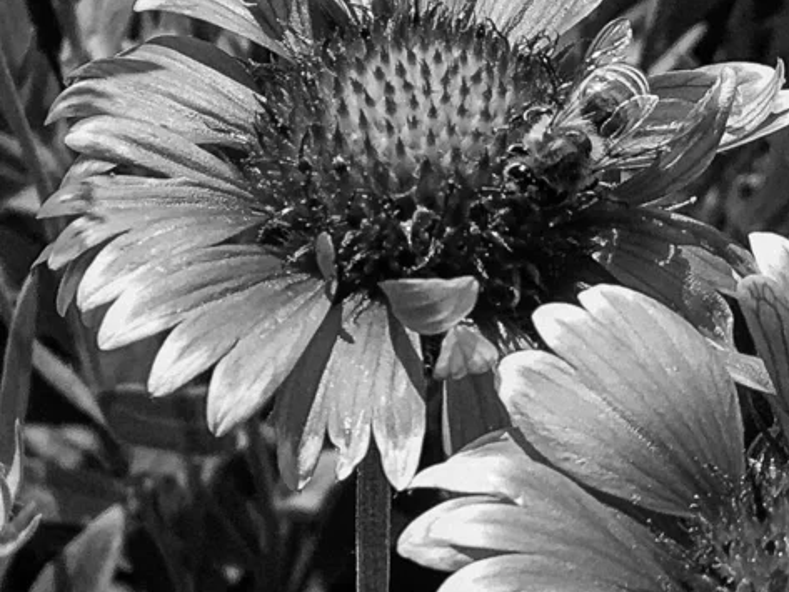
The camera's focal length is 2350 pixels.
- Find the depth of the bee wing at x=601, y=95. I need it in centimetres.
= 19.0
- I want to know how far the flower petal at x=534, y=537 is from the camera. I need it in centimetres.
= 16.6
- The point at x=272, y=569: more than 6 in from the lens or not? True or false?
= true
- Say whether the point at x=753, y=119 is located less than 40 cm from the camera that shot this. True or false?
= true
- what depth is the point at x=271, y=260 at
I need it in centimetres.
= 18.8
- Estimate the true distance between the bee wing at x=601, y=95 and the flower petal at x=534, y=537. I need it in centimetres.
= 4.2
